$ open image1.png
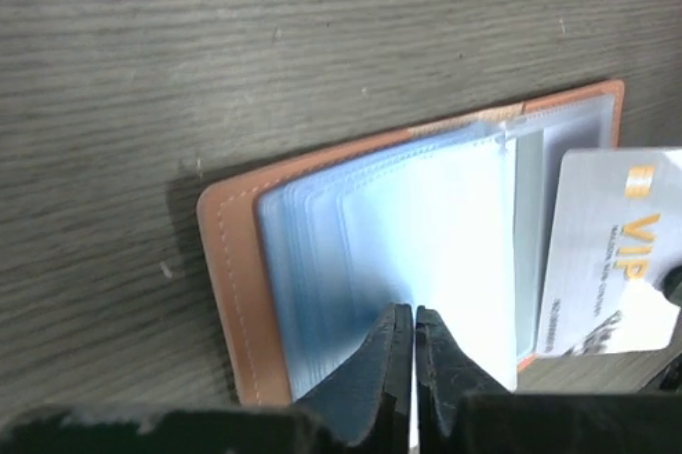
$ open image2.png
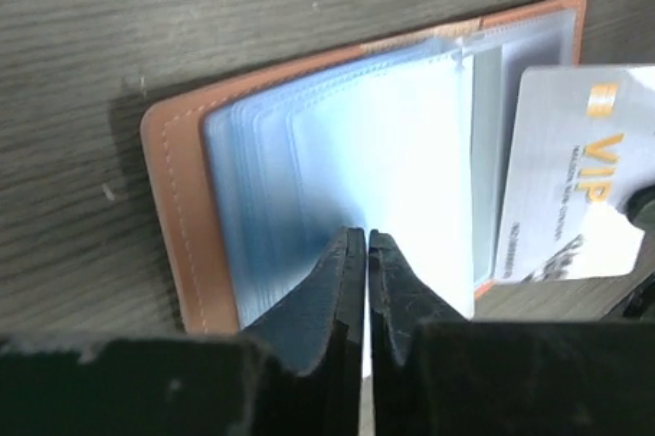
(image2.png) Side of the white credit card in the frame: right.
